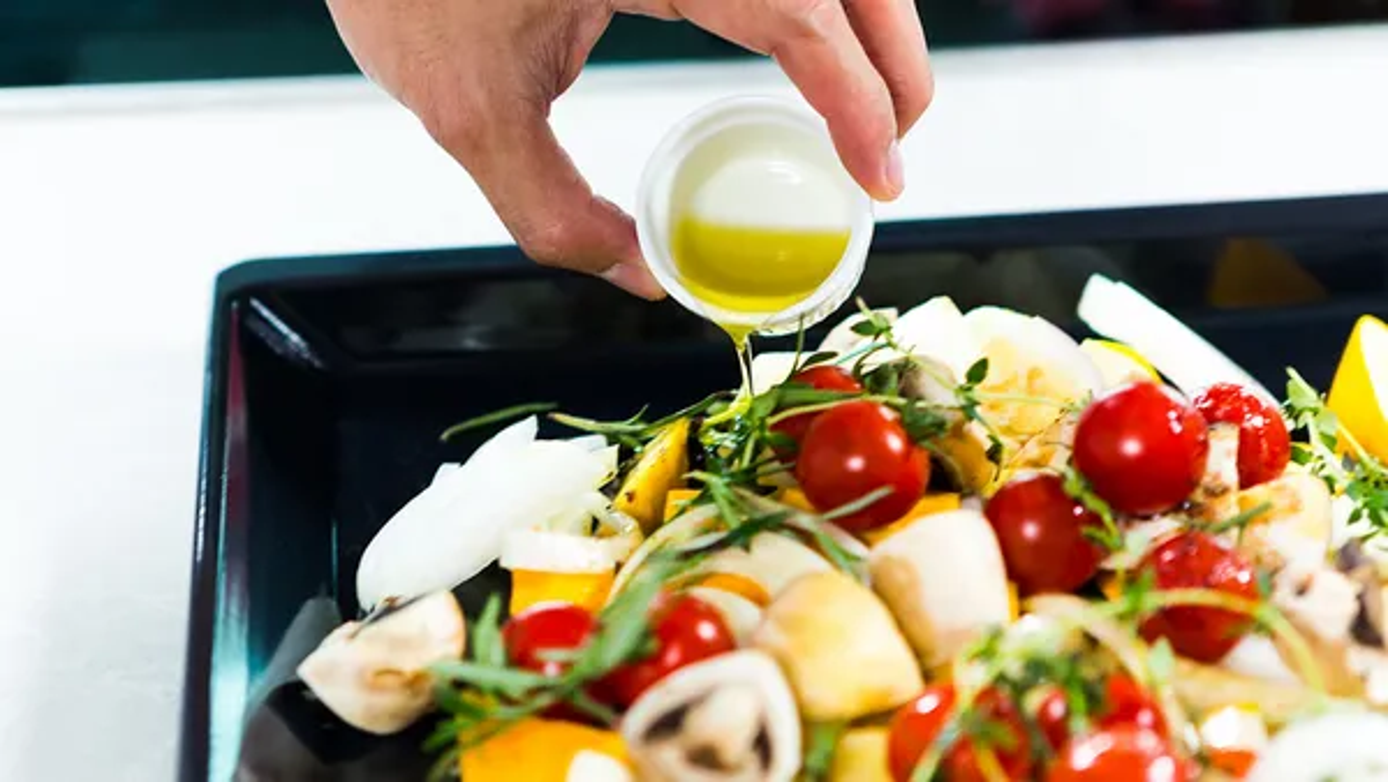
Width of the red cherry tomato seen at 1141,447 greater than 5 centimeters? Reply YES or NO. NO
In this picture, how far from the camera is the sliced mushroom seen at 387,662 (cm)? 57.2 centimeters
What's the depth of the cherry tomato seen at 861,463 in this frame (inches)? 22.8 inches
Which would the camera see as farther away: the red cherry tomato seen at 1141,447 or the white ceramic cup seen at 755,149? The white ceramic cup
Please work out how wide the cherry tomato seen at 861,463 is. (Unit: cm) 3.0 centimeters
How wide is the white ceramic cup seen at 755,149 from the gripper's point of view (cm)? 6.1 centimeters
